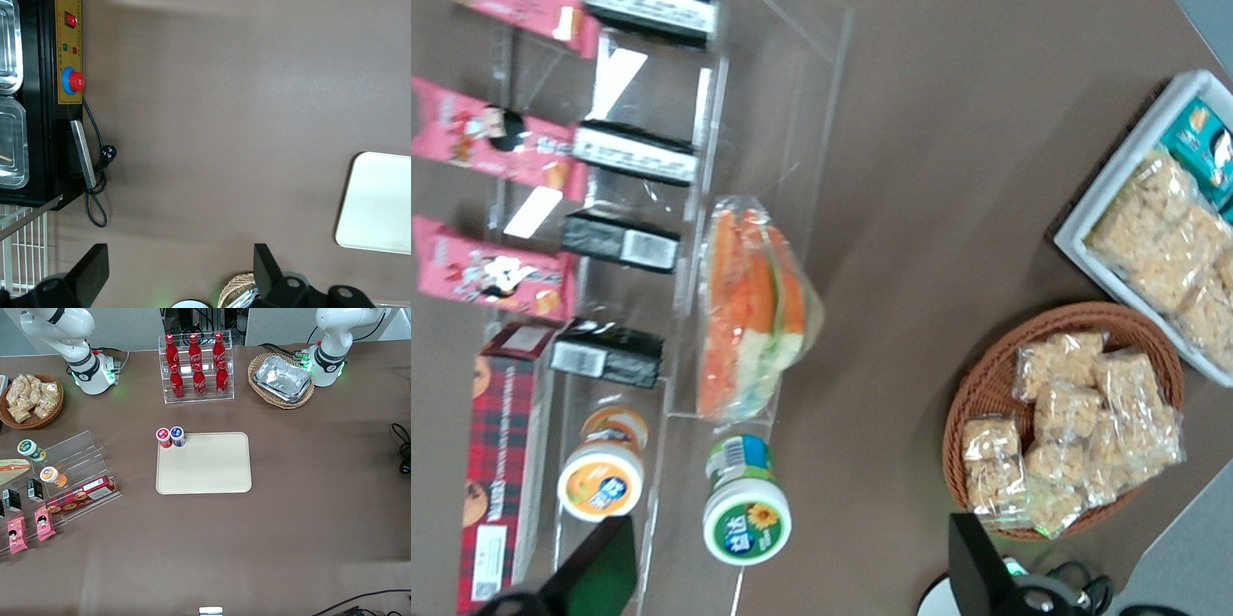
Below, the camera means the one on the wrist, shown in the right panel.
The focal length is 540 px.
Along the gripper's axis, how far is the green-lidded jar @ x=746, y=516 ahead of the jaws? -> Around 0.169 m forward.
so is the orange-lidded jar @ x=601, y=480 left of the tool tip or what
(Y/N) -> Y
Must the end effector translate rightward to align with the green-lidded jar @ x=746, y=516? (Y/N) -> N
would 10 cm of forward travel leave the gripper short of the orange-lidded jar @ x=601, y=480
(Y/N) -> Y
